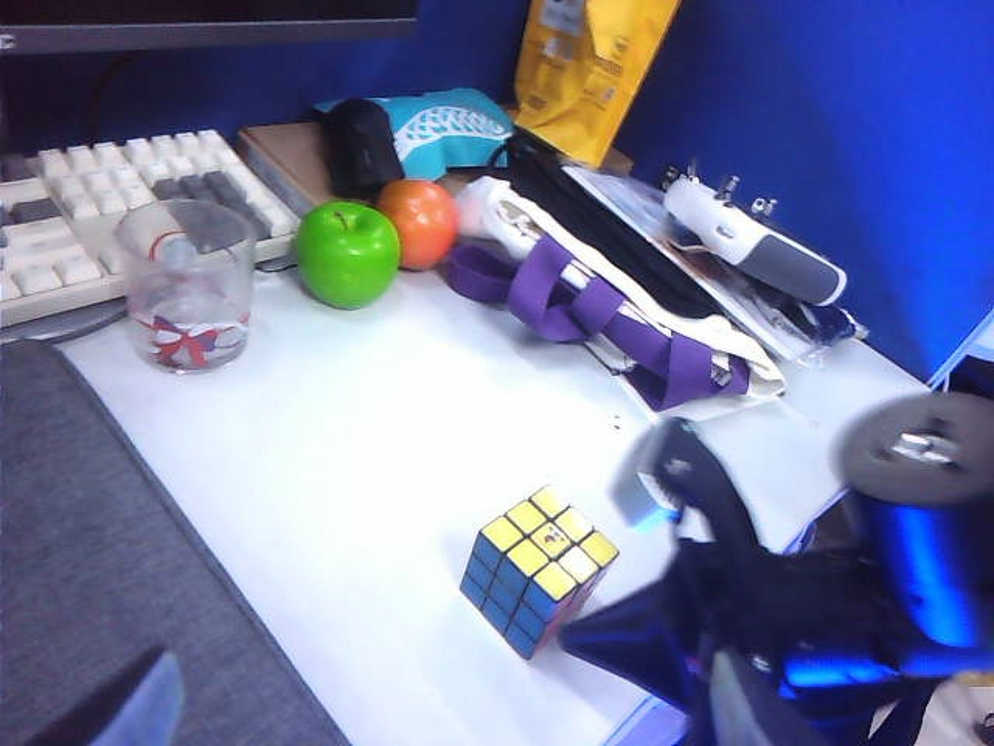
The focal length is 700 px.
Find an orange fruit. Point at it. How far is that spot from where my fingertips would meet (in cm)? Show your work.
Where the fingertips would meet: at (441, 657), depth ≈ 9.5 cm
Orange fruit: at (417, 223), depth ≈ 58.1 cm
Forward = object depth − fingertip depth = 58.1 − 9.5 = 48.6 cm
Right of the fingertips ≈ -6.7 cm
Down from the fingertips ≈ -16.3 cm
Distance = √(forward² + right² + down²) = √(48.6² + (-6.7)² + (-16.3)²) = 51.7 cm
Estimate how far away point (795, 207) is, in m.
0.752
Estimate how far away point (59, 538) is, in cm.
34.7
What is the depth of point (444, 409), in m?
0.514
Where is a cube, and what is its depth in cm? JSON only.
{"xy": [536, 568], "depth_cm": 36.0}
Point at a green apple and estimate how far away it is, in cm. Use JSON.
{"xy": [345, 254], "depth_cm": 52.2}
